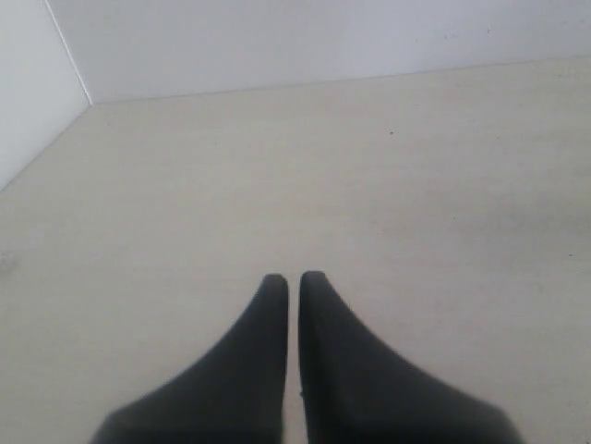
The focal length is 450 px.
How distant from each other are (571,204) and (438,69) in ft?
0.988

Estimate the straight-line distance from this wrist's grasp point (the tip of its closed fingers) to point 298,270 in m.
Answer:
0.236

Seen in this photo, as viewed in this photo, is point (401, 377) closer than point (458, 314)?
Yes

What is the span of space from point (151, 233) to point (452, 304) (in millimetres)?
264

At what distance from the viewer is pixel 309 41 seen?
1.966 feet

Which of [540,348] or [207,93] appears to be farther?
[207,93]

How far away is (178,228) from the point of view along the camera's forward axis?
16.42 inches

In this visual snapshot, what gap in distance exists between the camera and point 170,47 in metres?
0.623

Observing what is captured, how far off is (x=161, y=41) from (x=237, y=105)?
13.3 cm

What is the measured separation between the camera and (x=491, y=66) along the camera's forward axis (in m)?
0.611

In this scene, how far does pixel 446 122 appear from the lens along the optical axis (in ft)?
1.663

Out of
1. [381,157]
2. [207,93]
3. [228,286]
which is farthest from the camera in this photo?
[207,93]

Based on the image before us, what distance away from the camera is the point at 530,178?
408 mm

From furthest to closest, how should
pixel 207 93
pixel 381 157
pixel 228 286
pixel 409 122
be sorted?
pixel 207 93, pixel 409 122, pixel 381 157, pixel 228 286

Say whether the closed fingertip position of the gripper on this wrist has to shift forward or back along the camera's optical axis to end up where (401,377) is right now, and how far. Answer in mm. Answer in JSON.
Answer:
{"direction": "back", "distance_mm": 52}

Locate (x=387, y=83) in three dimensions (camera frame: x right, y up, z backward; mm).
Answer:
(126, 158, -613)

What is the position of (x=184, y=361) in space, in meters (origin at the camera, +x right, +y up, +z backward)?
(-0.072, -0.105, -0.301)

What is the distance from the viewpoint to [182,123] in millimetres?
602

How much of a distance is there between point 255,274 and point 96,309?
124 mm

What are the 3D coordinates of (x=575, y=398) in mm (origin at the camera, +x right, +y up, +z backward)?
(153, -107, -249)

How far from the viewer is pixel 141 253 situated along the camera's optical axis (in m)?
0.396

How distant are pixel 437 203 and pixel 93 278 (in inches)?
11.69

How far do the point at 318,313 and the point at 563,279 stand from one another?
28.8 cm

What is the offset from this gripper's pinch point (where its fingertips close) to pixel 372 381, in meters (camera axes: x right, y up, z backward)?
(0.010, 0.006, 0.054)

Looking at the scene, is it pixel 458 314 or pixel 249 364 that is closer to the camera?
pixel 249 364

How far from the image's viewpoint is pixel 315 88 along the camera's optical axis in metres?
0.635

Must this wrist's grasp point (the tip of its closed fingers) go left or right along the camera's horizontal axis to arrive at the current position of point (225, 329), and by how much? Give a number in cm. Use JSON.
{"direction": "left", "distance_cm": 4.9}
